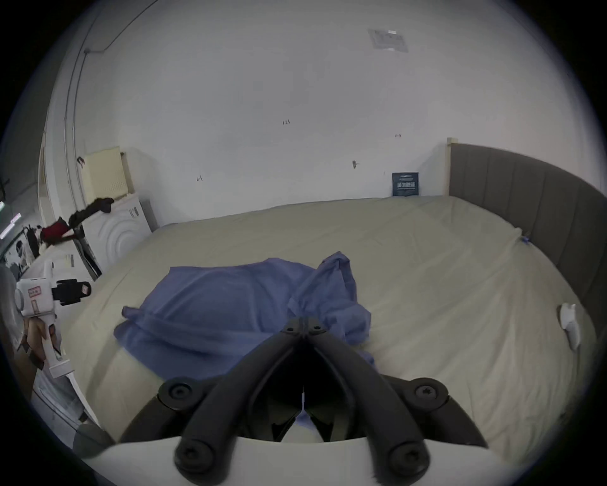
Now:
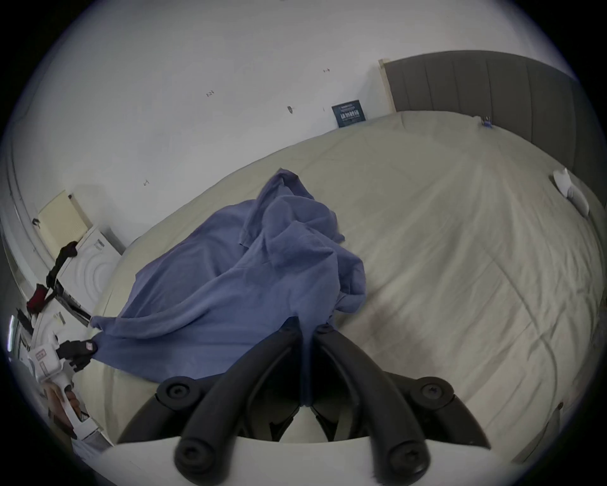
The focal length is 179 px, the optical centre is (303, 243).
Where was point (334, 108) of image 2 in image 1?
[394, 175]
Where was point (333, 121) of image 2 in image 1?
[389, 187]
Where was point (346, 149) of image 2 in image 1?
[395, 234]
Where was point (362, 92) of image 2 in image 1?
[423, 166]
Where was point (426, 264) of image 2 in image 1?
[419, 373]
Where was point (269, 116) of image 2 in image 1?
[334, 165]
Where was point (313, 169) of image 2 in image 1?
[362, 247]
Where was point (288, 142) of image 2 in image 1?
[343, 195]
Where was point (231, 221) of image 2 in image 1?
[282, 279]
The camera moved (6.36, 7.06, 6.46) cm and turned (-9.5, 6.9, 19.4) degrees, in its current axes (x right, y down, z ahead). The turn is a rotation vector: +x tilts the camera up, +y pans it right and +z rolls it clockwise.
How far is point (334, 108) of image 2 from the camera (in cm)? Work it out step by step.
Match in image 1: (394, 175)
Lens distortion: too large to triangulate
Depth by eye ~ 79.7 cm
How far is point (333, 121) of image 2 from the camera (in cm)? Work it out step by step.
Match in image 1: (389, 187)
Lens distortion: too large to triangulate
Depth by eye ~ 84.4 cm
